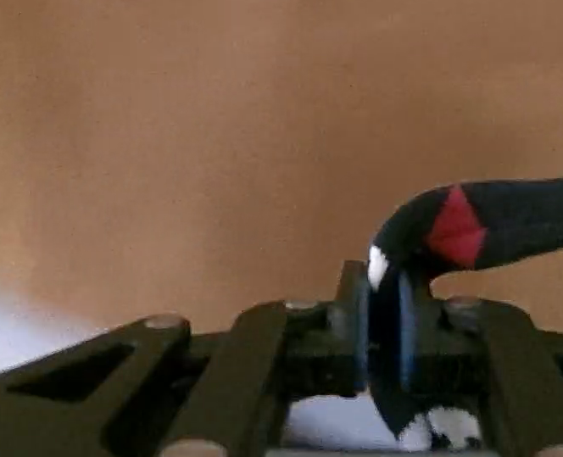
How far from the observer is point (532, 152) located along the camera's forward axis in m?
0.248

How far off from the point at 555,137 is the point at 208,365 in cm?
20.9

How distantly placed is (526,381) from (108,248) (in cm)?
31.3

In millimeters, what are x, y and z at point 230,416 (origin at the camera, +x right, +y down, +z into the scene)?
(-7, 22, 72)

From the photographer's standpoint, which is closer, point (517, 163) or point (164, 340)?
point (164, 340)

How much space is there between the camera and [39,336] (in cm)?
40.4

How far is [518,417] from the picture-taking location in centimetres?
6.5

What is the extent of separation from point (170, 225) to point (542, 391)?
11.02 inches

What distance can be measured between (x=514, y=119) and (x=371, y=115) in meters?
0.063

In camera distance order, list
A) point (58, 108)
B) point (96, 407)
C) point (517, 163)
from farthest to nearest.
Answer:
point (58, 108)
point (517, 163)
point (96, 407)

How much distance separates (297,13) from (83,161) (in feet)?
0.498

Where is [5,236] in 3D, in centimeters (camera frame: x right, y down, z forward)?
(-18.4, 1.0, 39.1)

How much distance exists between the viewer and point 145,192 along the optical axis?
0.333 metres

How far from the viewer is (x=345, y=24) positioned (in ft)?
0.867

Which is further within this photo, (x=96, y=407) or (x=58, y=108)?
(x=58, y=108)

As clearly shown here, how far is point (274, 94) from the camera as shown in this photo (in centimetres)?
28.7

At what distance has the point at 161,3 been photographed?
0.967 feet

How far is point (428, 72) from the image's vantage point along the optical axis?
25.6 cm

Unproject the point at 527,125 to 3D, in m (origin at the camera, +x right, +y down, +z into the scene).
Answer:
(0.102, -0.042, 0.246)

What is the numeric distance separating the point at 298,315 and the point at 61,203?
0.975 feet

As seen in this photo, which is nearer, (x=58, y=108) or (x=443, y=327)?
(x=443, y=327)

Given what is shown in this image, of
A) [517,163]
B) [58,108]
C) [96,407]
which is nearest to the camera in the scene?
[96,407]

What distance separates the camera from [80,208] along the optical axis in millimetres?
356
